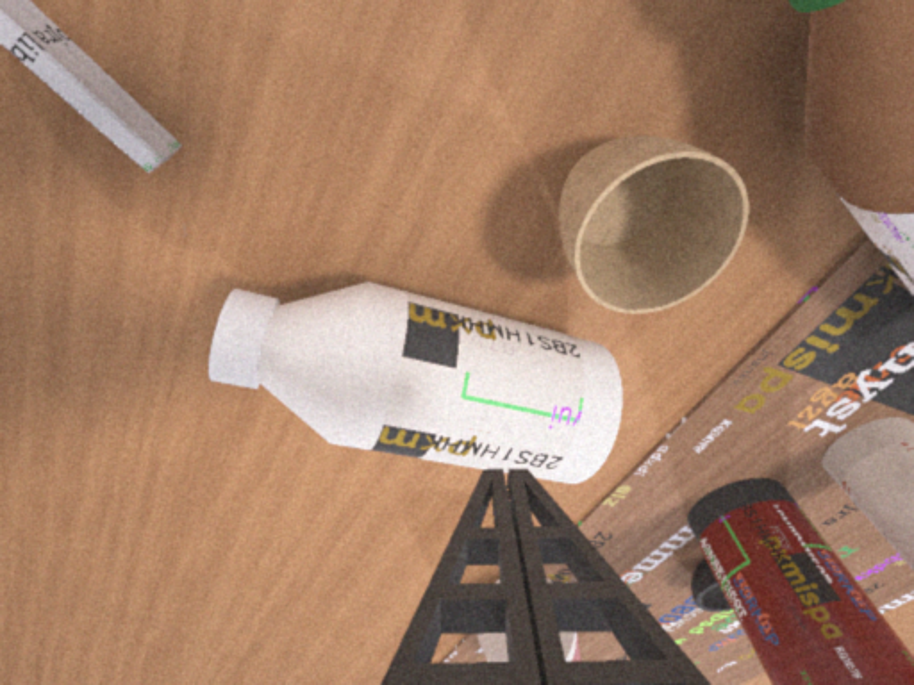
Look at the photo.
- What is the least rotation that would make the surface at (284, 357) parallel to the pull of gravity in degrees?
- 49 deg
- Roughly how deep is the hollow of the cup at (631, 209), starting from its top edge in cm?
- 3.5 cm
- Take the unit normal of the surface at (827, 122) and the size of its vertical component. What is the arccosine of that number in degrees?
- 89 deg
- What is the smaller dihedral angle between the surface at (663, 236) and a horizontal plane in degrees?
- 76 deg
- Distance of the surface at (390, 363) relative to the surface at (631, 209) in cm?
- 9.7 cm
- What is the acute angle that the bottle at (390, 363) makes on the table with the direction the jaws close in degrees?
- 21 deg
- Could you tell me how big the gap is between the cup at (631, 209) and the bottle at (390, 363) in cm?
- 2.4 cm
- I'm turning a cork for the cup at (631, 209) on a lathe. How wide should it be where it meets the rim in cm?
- 4.5 cm
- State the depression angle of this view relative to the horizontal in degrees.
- 53 deg
